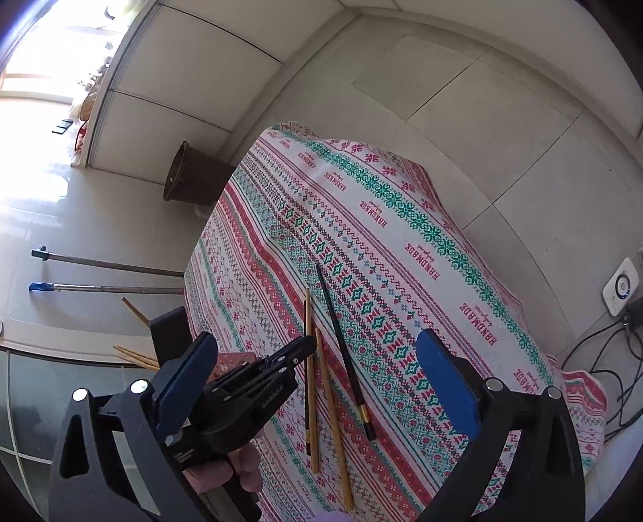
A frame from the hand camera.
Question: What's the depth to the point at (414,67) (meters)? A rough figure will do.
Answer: 0.49 m

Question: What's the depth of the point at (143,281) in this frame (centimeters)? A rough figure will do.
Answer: 69 cm

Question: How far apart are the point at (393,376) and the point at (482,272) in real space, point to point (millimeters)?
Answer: 120 mm

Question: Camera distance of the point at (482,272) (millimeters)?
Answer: 174 mm

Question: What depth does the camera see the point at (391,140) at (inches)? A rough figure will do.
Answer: 21 in

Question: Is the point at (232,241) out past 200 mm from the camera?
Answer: yes

